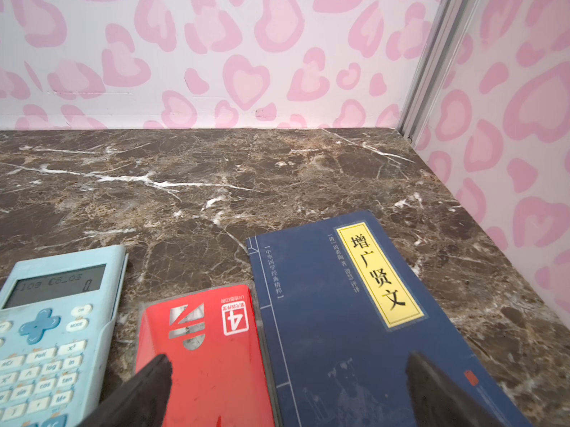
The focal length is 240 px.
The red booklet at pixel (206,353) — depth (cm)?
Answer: approx. 16.1 centimeters
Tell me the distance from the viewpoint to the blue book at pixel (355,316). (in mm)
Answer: approx. 179 millimeters
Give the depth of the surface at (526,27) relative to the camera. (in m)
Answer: approx. 0.271 meters
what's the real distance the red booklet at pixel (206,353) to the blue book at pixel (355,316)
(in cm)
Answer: approx. 10.7 centimeters
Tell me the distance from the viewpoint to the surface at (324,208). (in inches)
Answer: approx. 10.9 inches
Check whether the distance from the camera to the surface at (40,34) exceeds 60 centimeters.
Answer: no
